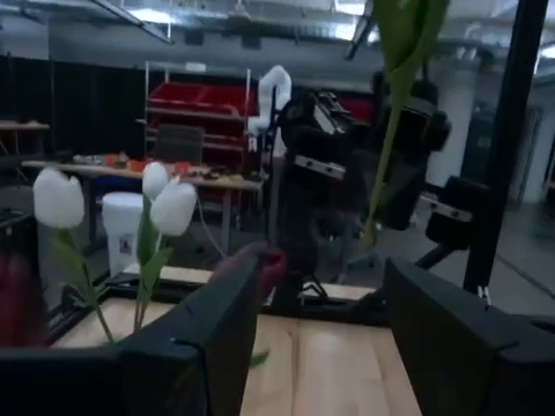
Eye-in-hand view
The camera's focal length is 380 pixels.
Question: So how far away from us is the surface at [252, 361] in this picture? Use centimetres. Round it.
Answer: 60 cm

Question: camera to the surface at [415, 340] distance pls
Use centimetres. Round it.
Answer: 8 cm

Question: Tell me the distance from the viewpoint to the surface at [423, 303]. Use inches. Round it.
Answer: 3 in

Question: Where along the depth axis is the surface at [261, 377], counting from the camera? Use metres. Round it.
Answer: 0.56 m

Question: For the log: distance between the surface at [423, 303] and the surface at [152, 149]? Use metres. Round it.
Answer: 3.76 m

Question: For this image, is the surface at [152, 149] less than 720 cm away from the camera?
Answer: yes

